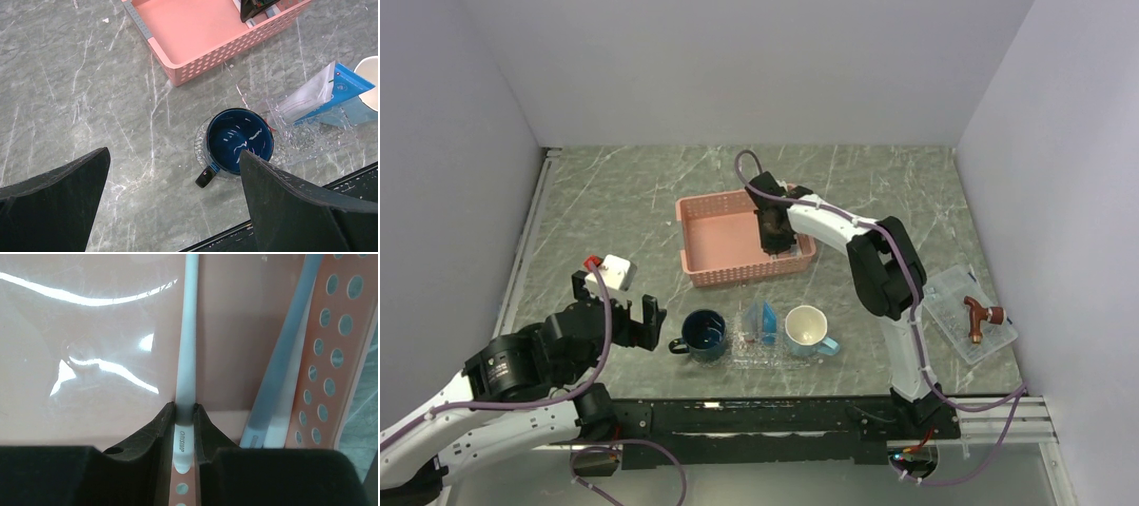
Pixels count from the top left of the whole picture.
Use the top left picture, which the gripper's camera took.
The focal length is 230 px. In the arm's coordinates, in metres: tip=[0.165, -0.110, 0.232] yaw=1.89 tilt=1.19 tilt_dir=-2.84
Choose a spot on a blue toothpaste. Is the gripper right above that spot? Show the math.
Blue toothpaste: at (352, 86)
Spot straight below the gripper: (169, 179)
Offset right in the picture: about 0.206 m
Offset up in the picture: about 0.096 m
Picture right, in the arm's axes = (cos(yaw), sin(yaw)) = (cos(1.89), sin(1.89)) = (-0.314, 0.949)
Picture up, in the arm's axes = (-sin(yaw), cos(yaw)) = (-0.949, -0.314)
Move = offset right * picture right + offset up * picture up = 0.206 * (-0.314, 0.949) + 0.096 * (-0.949, -0.314) = (-0.156, 0.165) m
New position = tip + move = (0.165, -0.110) + (-0.156, 0.165) = (0.009, 0.055) m
Length of the move = sqrt((-0.156)^2 + 0.165^2) = 0.227 m
Lined up (within 0.02 m)? 0.227 >= 0.02, so no
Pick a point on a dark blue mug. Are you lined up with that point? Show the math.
Dark blue mug: at (239, 137)
Spot straight below the gripper: (169, 179)
Offset right in the picture: about 0.112 m
Offset up in the picture: about 0.068 m
Picture right, in the arm's axes = (cos(yaw), sin(yaw)) = (cos(1.89), sin(1.89)) = (-0.314, 0.949)
Picture up, in the arm's axes = (-sin(yaw), cos(yaw)) = (-0.949, -0.314)
Move = offset right * picture right + offset up * picture up = 0.112 * (-0.314, 0.949) + 0.068 * (-0.949, -0.314) = (-0.100, 0.085) m
New position = tip + move = (0.165, -0.110) + (-0.100, 0.085) = (0.065, -0.025) m
Length of the move = sqrt((-0.100)^2 + 0.085^2) = 0.131 m
Lined up (within 0.02 m)? 0.131 >= 0.02, so no
